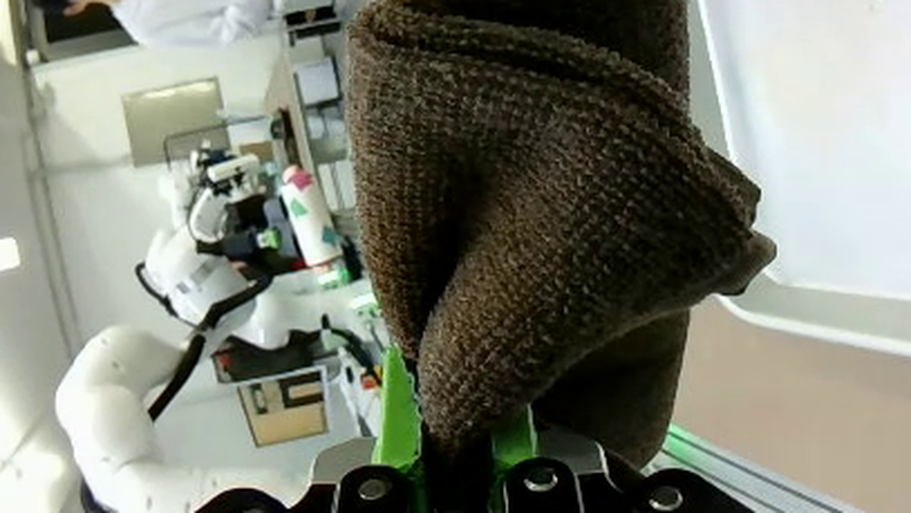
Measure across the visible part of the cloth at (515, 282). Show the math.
True size ≈ 6.0 cm
Opposite edges: (386, 316), (754, 220)
Apparent size = √((754 − 386)² + (316 − 220)²) = 380 px
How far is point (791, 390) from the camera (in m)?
0.421
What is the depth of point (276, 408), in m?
3.129
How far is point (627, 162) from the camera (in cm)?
10.7
